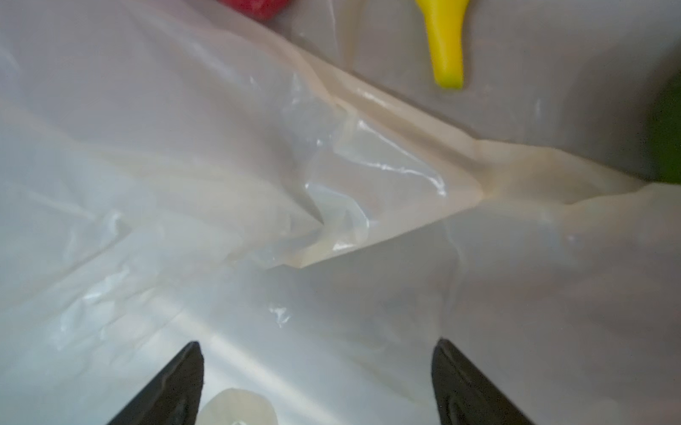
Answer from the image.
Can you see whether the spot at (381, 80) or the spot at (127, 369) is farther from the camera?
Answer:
Between the spot at (381, 80) and the spot at (127, 369), the one lying at greater depth is the spot at (127, 369).
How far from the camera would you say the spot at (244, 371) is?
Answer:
The estimated depth of the spot at (244, 371) from the camera is 155 mm.
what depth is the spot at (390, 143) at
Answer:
Along the camera's viewing axis, the spot at (390, 143) is 127 mm out.
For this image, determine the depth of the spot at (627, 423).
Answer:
Measured from the camera, the spot at (627, 423) is 143 mm away.
